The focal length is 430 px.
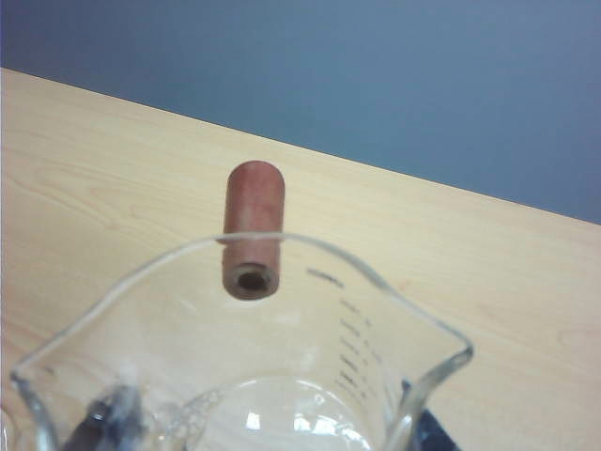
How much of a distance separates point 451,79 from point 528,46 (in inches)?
2.96

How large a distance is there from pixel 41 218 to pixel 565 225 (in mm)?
528

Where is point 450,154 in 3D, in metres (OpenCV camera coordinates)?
(0.167, -0.081, 0.496)

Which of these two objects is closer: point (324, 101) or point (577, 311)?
point (577, 311)

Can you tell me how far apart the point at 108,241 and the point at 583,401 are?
0.380 metres

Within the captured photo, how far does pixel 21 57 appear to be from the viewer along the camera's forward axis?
2.017ft

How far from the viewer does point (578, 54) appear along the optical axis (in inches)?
16.12

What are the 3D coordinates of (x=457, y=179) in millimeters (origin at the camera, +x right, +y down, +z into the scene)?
(180, -52, 508)

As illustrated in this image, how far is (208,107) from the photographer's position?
562mm

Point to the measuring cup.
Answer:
(283, 377)

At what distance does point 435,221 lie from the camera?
17.62 inches

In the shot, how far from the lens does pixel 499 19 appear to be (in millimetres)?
414

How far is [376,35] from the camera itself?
45.3 centimetres

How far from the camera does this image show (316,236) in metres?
0.404

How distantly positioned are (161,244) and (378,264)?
19.2cm

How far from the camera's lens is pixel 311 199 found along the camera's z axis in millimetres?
452

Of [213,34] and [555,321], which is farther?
[213,34]
